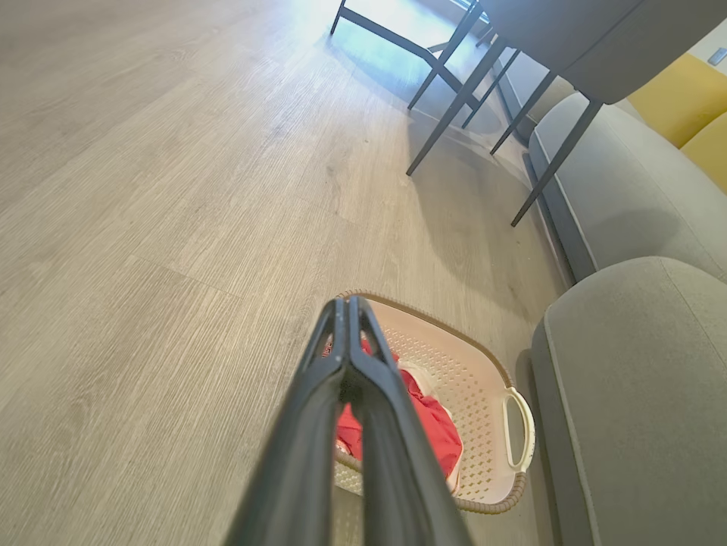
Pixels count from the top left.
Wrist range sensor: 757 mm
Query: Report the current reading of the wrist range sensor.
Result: 757 mm
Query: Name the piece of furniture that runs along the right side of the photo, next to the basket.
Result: a grey sofa
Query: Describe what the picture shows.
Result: A dark gripper points down toward a light basket holding red and white fabric on a wood-look floor, with a grey sofa, yellow cushions and dark-legged chairs nearby.
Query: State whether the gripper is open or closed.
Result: closed
Query: Can you tell how far the basket at (x=479, y=379) is from the camera (cm)? No need to be exact. Write numbers in words.
Result: Fifty-six centimetres.
Query: how far away is pixel (x=357, y=34) from the camera in this shot
Report lengths in cm. No need to be exact. Write numbers in words.
Result: One hundred seventy-six centimetres.
